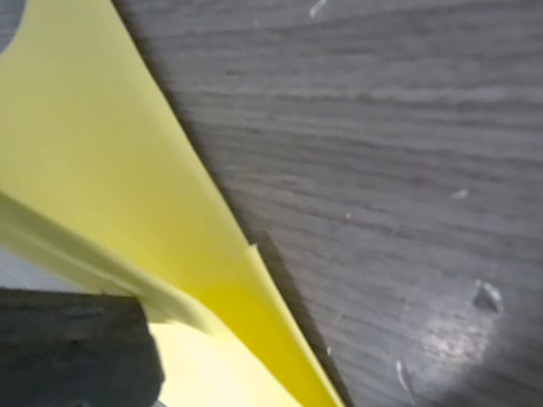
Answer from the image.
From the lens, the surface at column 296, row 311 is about 9.3 centimetres away.
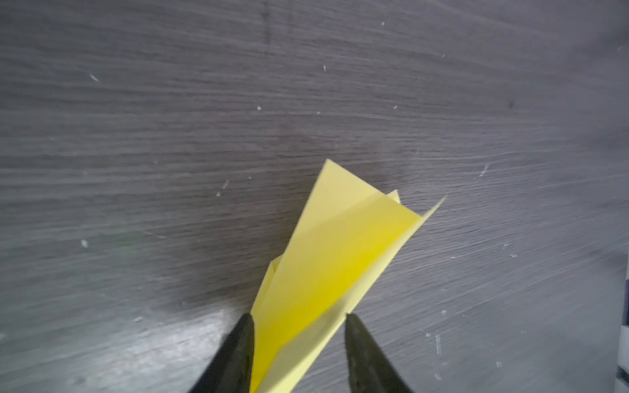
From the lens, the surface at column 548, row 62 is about 21.6 centimetres away.
